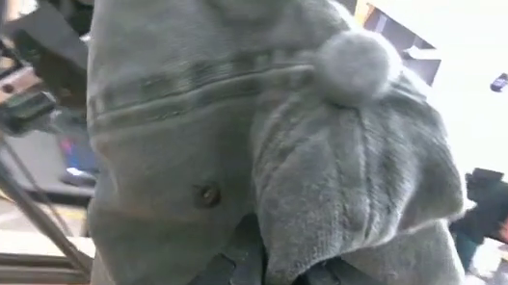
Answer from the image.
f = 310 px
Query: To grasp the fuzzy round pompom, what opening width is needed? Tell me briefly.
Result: To fit around the fuzzy round pompom, the fingers should spread 2.3 cm.
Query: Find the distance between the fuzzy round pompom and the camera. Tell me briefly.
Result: Measured from the camera, the fuzzy round pompom is 8.4 cm away.
